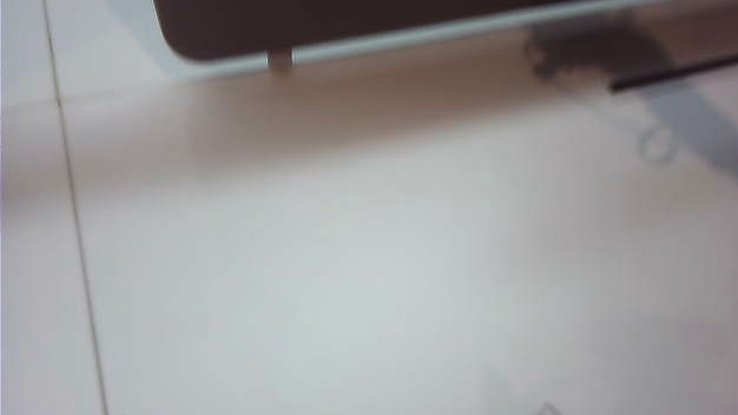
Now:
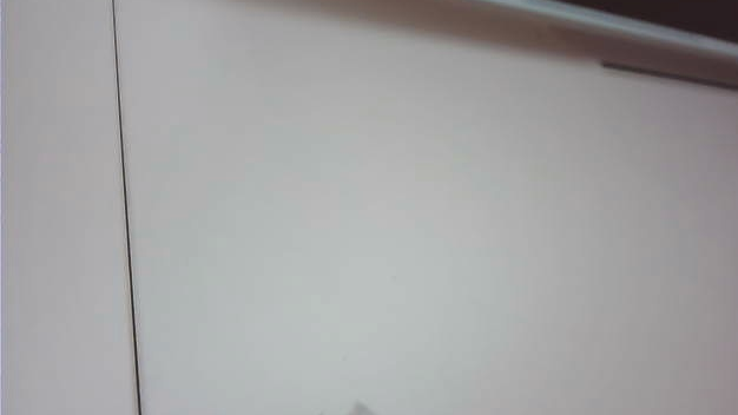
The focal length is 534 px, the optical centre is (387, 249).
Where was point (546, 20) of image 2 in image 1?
[540, 37]
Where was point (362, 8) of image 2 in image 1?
[328, 125]
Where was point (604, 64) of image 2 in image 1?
[613, 87]
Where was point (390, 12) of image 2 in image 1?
[359, 115]
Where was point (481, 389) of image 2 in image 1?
out of view
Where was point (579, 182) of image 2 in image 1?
[574, 323]
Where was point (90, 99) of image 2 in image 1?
[75, 414]
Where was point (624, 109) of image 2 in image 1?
[631, 164]
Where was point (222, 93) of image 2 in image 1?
[195, 346]
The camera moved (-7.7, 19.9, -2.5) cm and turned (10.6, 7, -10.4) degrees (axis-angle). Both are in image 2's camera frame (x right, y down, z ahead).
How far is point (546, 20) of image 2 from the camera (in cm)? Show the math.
Match in image 1: (540, 37)
Lens distortion: small
Corrected for the turn = (540, 37) rotated by (-10.6, -7, 10.4) degrees = (490, 171)
Disparity in y = 171 − 20 = 151 px
Pixels from centre = 171 − 249 = -78 px
Depth = (focal length × move down − pixels from centre × move ahead) ÷ disparity = (534 × 19.9 − (-78) × (-2.5)) ÷ 151 = (10626.6 − 195) ÷ 151 = 10431.6 ÷ 151 = 69.1 cm
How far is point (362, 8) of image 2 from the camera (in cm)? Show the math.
Match in image 1: (328, 125)
Lens distortion: small
Corrected for the turn = (328, 125) rotated by (-10.6, -7, 10.4) degrees = (278, 210)
Disparity in y = 210 − 8 = 202 px
Pixels from centre = 210 − 249 = -39 px
Depth = (focal length × move down − pixels from centre × move ahead) ÷ disparity = (534 × 19.9 − (-39) × (-2.5)) ÷ 202 = (10626.6 − 97.5) ÷ 202 = 10529.1 ÷ 202 = 52.1 cm
